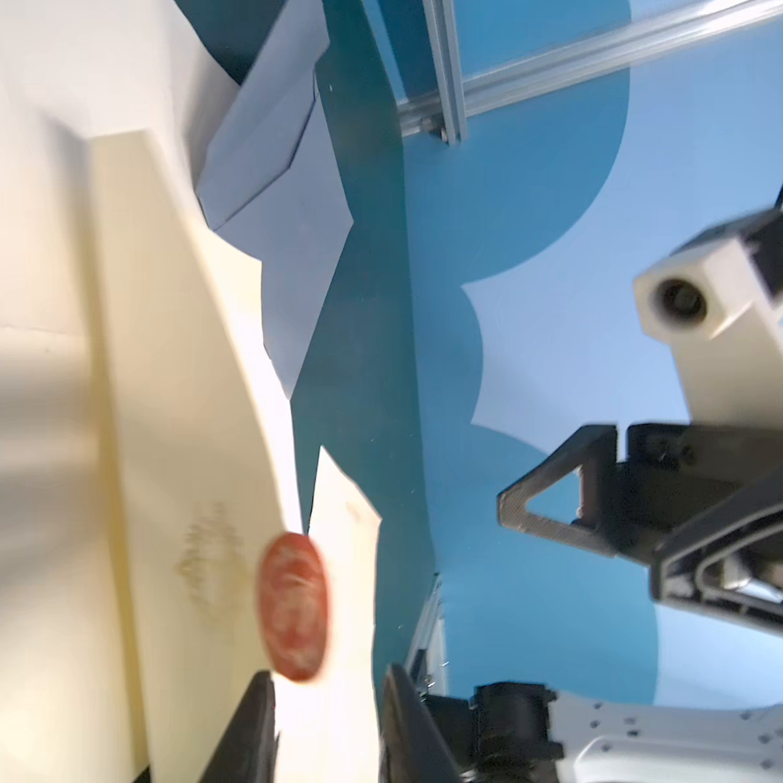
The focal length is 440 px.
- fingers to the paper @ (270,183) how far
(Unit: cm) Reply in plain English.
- From the fingertips, the distance to the paper @ (270,183) comes to 22.9 cm.
